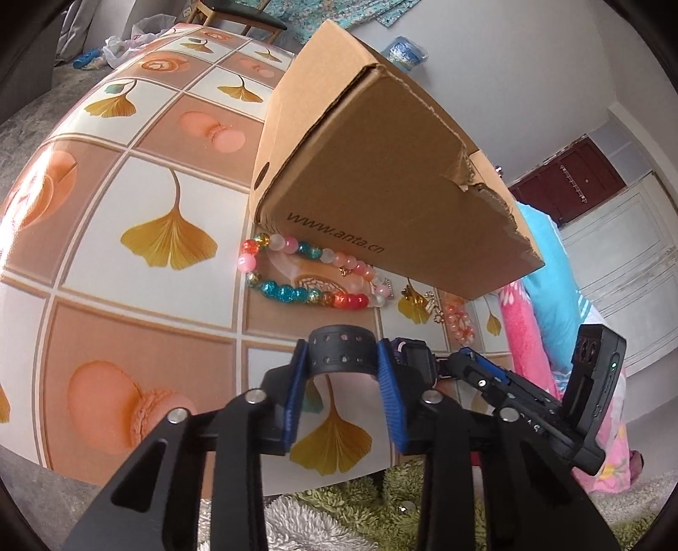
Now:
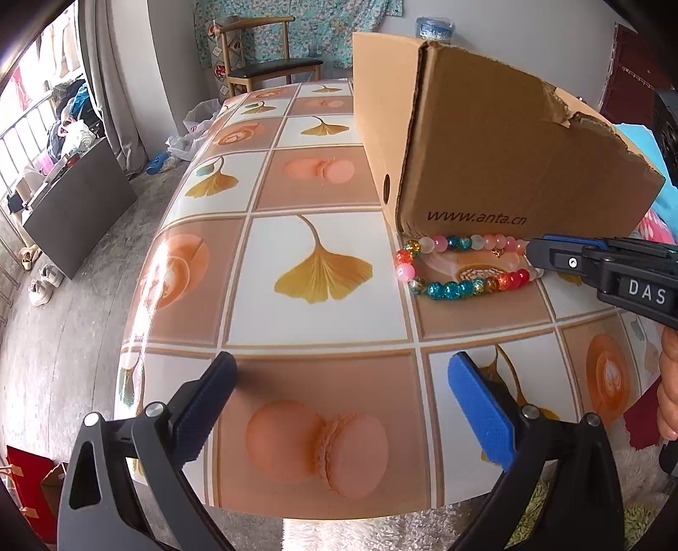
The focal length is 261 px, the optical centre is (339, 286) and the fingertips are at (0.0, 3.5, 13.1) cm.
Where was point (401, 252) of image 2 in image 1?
[249, 241]
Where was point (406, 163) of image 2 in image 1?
[288, 161]
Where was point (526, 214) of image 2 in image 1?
[385, 246]
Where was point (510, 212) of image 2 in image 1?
[370, 239]
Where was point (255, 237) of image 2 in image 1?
[123, 177]
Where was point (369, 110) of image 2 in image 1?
[287, 94]
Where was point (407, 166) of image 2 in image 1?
[288, 164]
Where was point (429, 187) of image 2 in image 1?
[299, 191]
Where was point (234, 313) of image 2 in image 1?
[76, 254]
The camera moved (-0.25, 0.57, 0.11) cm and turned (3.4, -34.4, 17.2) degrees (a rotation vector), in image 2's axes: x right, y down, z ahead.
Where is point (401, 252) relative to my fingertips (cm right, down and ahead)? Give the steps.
Match in image 1: (249, 241)
Lens distortion: small
Corrected for the turn = (249, 241) rotated by (-3.4, 34.4, -17.2) degrees = (402, 262)
Parallax in y = 262 - 252 = 10 px
Pixels from centre = 262 - 286 = -24 px
Depth = (focal length * move down - pixels from centre * move ahead) / parallax = (261 * 0.57 - (-24) * 0.11) / 10 = (148.77 - (-2.64)) / 10 = 151.41 / 10 = 15.1 cm
Right of the camera = (x - centre x) * depth / focal length = (401 - 339) * 15.1 / 261 = 3.6 cm
Down from the camera = (y - centre y) * depth / focal length = (252 - 286) * 15.1 / 261 = -2.0 cm
From the fingertips = (right, down, depth) - fingertips = (3.6, -2.0, 15.1) - (0.0, 3.5, 13.1) = (3.6, -5.5, 2.0) cm
Between the fingers? no
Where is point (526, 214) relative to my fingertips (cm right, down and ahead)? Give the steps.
Match in image 1: (385, 246)
Lens distortion: too large to triangulate
Estimated depth ~ 13.5 cm
Right of the camera ~ 12.4 cm
Down from the camera ~ -4.7 cm
From the fingertips = (right, down, depth) - fingertips = (12.4, -4.7, 13.5) - (0.0, 3.5, 13.1) = (12.4, -8.2, 0.4) cm
Between the fingers? no
